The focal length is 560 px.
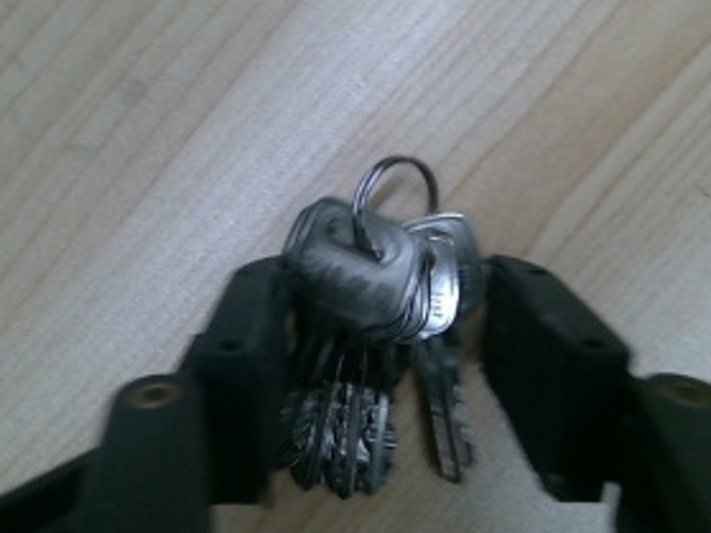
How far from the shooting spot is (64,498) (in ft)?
0.207

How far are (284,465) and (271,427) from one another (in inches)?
1.27

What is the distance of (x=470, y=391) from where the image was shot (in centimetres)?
10.6

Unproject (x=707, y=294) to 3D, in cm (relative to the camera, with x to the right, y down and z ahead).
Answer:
(7.1, 0.6, 11.4)

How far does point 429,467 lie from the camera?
0.369ft

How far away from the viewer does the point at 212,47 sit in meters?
0.112

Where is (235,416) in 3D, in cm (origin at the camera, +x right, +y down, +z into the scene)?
(-1.6, 2.0, 7.1)

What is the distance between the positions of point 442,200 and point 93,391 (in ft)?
0.266

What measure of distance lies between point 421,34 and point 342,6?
17 mm

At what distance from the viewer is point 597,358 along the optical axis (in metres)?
0.070

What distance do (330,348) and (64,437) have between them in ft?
0.203

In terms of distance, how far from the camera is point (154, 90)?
0.365 ft

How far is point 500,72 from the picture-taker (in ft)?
0.369

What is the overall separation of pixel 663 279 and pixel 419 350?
5.7 centimetres

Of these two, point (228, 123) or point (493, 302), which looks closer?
point (493, 302)

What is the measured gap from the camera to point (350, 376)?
0.093 metres

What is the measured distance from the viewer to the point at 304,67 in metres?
0.112

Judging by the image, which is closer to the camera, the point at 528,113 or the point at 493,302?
the point at 493,302

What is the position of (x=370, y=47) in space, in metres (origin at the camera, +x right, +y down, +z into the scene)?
(0.003, -0.044, 0.112)

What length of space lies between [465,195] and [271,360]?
0.056 m
